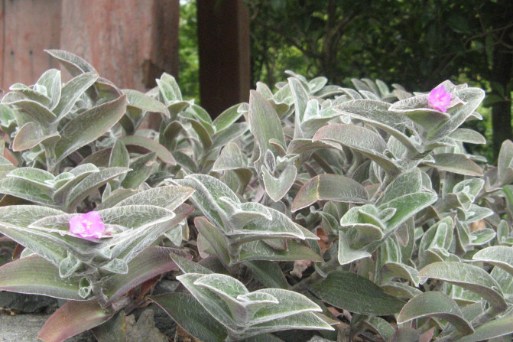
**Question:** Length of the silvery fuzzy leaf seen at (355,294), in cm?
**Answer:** 6.4

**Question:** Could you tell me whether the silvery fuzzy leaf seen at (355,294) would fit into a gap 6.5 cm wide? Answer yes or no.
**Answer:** Yes

